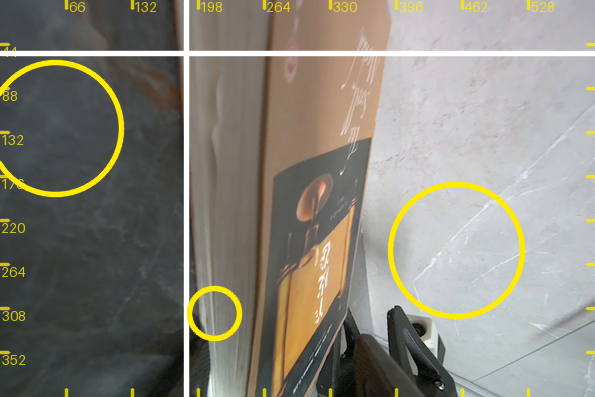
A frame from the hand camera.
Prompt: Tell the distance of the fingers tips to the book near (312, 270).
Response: Approximately 4.0 centimeters.

